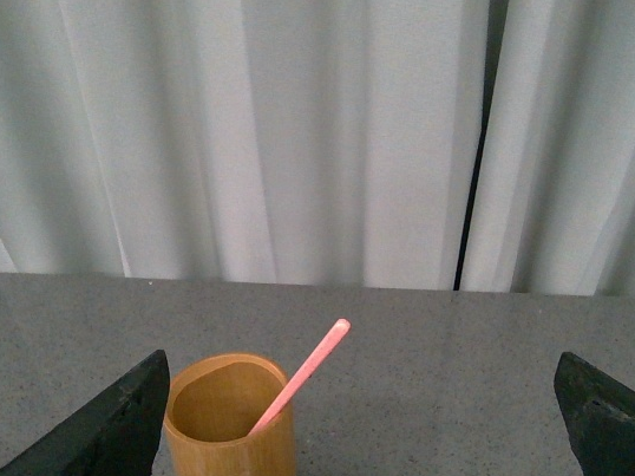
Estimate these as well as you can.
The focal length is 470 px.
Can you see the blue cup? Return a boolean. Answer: False
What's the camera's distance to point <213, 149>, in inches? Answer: 22.5
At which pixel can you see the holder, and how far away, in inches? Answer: <233, 454>, 10.3 in
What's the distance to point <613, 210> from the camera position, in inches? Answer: 21.8
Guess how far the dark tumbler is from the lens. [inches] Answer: Not found.
